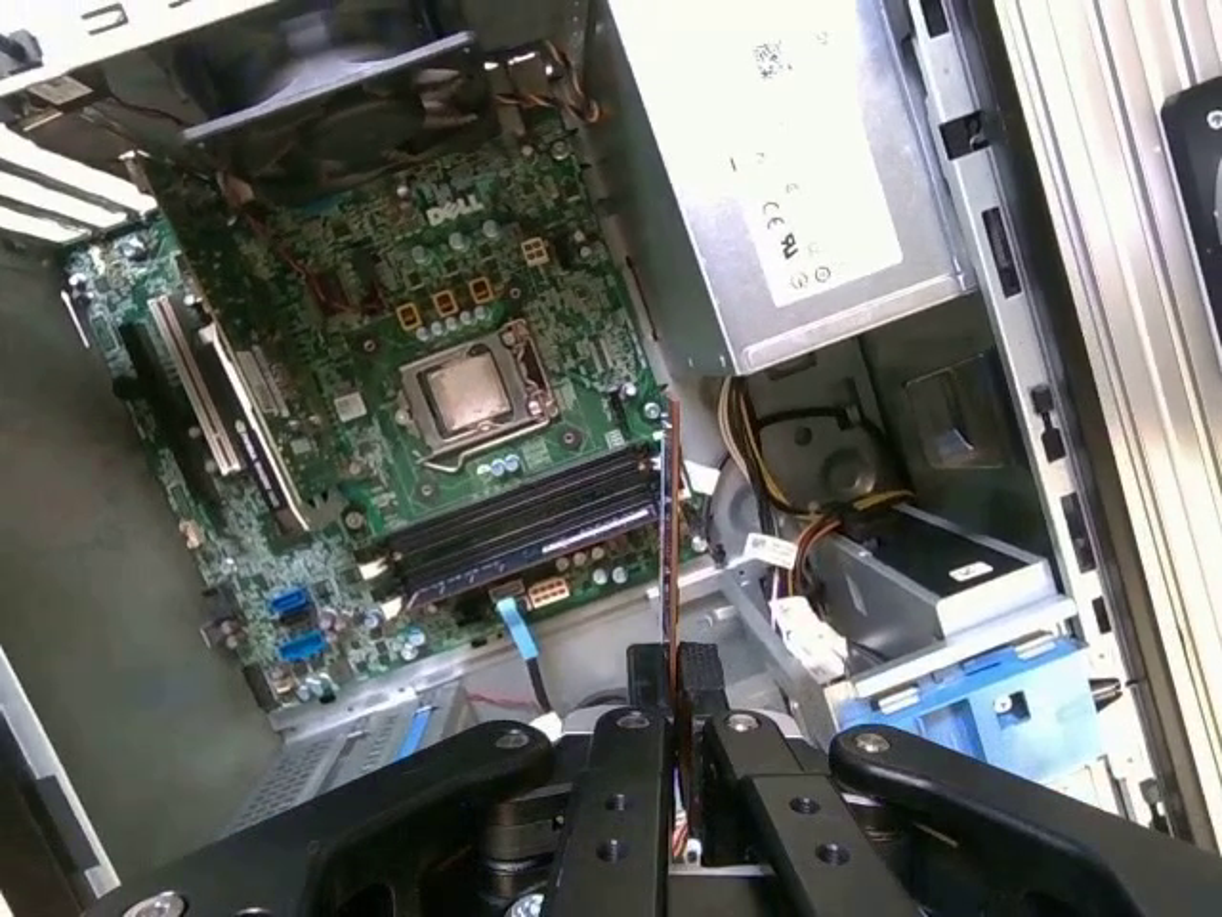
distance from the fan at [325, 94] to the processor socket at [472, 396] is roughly 16.7 cm
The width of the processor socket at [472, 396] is 6.8 cm.
